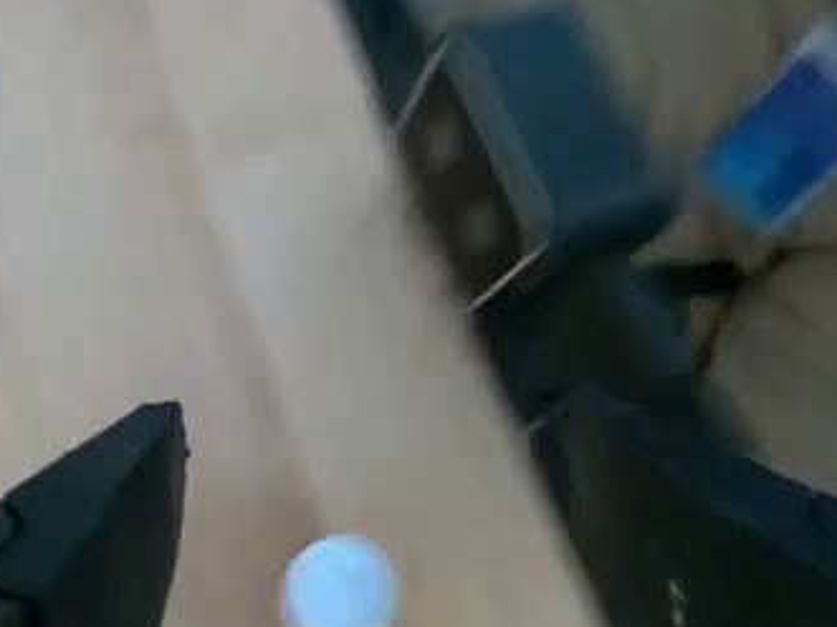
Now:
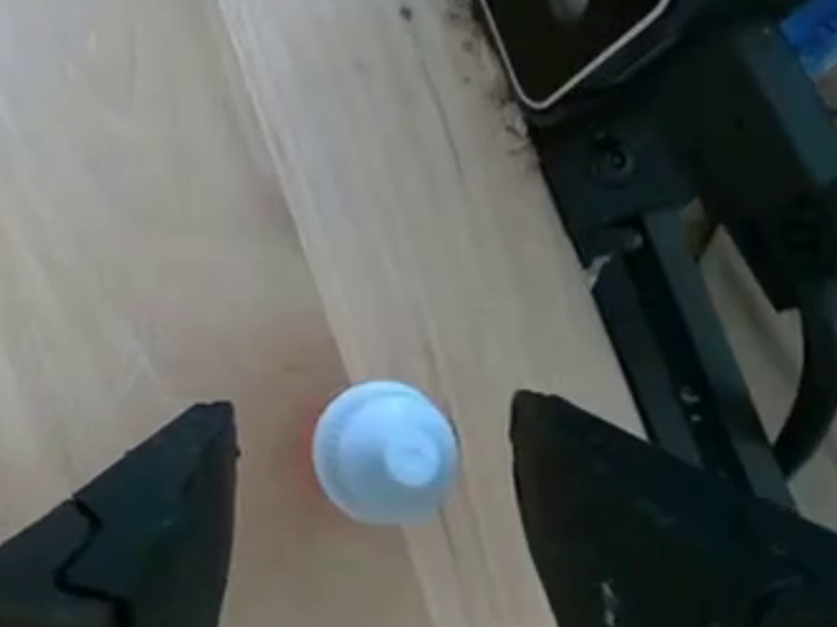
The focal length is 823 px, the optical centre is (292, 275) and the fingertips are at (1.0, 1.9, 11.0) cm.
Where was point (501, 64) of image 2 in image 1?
[449, 266]
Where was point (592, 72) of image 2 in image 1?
[500, 288]
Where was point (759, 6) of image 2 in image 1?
[614, 245]
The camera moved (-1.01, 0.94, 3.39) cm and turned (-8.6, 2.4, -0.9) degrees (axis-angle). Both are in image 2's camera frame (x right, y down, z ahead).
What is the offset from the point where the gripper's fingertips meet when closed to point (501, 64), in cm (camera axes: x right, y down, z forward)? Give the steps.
In image 1: (449, 266)
Lens distortion: small
Without the rotation = (449, 266) rotated by (8.6, -2.4, 0.9) degrees = (416, 144)
Shift in x = 416 - 501 = -85 px
Pixels from centre = 416 - 292 = 124 px
Depth = (focal length · move right - pixels from centre · move ahead) / shift = (823 · (-1.01) - 124 · 3.39) / (-85) = (-831.23 - 420.36) / (-85) = -1251.59 / (-85) = 14.7 cm
Right of the camera = (x - centre x) · depth / focal length = (501 - 292) · 14.7 / 823 = 3.7 cm
Down from the camera = (y - centre y) · depth / focal length = (64 - 275) · 14.7 / 823 = -3.8 cm
From the fingertips = (right, down, depth) - fingertips = (3.7, -3.8, 14.7) - (1.0, 1.9, 11.0) = (2.7, -5.7, 3.7) cm
If I closed now, would that point be between the fingertips? no
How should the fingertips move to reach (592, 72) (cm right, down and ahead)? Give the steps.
In image 1: (500, 288)
Lens distortion: small
Without the rotation = (500, 288) rotated by (8.6, -2.4, 0.9) degrees = (466, 167)
Shift in x = 466 - 592 = -126 px
Pixels from centre = 466 - 292 = 174 px
Depth = (focal length · move right - pixels from centre · move ahead) / shift = (823 · (-1.01) - 174 · 3.39) / (-126) = (-831.23 - 589.86) / (-126) = -1421.09 / (-126) = 11.3 cm
Right of the camera = (x - centre x) · depth / focal length = (592 - 292) · 11.3 / 823 = 4.1 cm
Down from the camera = (y - centre y) · depth / focal length = (72 - 275) · 11.3 / 823 = -2.8 cm
From the fingertips = (right, down, depth) - fingertips = (4.1, -2.8, 11.3) - (1.0, 1.9, 11.0) = (3.1, -4.7, 0.3) cm
If I closed now, would that point be between the fingertips? no
